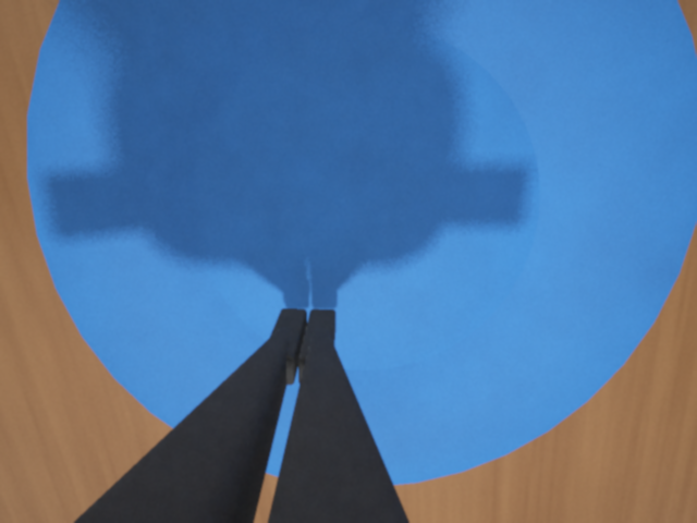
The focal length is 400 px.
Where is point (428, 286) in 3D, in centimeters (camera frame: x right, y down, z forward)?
(3.2, 1.0, 15.9)

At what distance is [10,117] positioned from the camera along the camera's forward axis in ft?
0.467

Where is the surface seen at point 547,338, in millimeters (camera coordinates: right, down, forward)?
(79, 31, 159)

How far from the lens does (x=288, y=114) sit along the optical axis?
140mm

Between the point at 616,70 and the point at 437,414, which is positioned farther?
the point at 437,414

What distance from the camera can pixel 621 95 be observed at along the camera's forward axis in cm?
13.1

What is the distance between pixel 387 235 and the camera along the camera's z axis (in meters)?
0.153

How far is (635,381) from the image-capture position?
17.8cm

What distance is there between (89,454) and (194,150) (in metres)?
0.152

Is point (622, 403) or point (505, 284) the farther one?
point (622, 403)

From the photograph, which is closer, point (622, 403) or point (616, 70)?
point (616, 70)

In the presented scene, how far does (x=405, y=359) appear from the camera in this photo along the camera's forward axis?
169mm

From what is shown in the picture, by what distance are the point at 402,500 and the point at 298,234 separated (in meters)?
0.143

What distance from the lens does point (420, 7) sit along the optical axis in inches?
5.05

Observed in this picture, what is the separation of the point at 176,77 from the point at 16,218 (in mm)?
86

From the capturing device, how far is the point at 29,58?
137mm

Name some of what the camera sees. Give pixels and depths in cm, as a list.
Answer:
- plate (369, 199): 14.9 cm

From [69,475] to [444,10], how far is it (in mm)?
252
